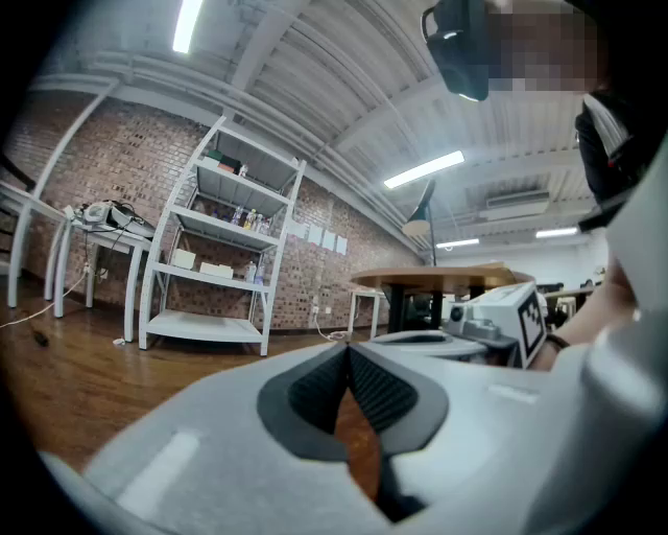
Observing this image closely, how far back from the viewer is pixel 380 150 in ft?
7.308

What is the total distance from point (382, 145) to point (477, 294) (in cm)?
259.3

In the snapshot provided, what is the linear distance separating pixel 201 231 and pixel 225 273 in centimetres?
65.0

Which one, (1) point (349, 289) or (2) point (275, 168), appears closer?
(2) point (275, 168)

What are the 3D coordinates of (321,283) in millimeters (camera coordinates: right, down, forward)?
(-215, 254, 2333)

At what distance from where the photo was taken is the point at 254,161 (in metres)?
1.393

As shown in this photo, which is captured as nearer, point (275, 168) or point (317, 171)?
point (275, 168)

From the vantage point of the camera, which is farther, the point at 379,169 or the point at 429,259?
the point at 429,259

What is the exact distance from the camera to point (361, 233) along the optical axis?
10.034 feet

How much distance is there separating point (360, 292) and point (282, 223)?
5.543 feet

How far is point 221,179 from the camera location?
3.625 ft

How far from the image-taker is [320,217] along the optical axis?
7.889ft

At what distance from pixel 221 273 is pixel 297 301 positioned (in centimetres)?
111.9

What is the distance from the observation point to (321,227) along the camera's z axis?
2.408 metres

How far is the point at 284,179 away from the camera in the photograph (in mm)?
1665

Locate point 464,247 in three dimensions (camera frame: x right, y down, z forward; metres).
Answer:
(4.474, -0.683, 4.576)

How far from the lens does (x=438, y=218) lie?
3.807 meters

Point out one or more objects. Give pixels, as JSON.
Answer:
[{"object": "ribbed ceiling", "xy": [312, 64]}]
